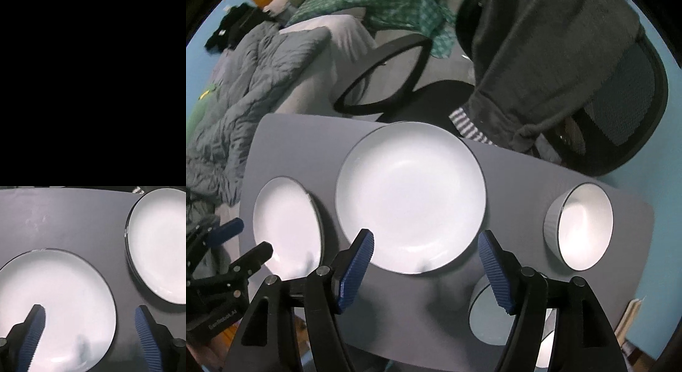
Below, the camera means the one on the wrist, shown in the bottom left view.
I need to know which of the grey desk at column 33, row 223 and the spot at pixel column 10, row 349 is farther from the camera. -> Farther: the grey desk at column 33, row 223
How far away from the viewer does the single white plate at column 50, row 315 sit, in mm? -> Close to 229 millimetres.
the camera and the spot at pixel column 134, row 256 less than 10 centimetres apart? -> no
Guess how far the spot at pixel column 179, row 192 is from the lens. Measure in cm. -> 21.6 centimetres.
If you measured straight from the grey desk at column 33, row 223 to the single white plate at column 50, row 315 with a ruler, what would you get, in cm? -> The distance is about 13.4 centimetres.
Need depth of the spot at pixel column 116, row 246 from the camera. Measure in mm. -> About 249 millimetres.
